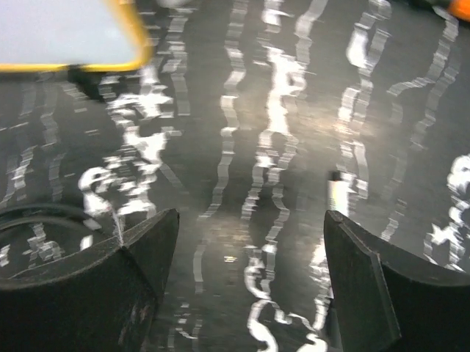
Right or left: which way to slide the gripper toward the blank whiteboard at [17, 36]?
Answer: Left.
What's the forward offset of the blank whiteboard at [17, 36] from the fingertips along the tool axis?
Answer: Approx. 0.107 metres.
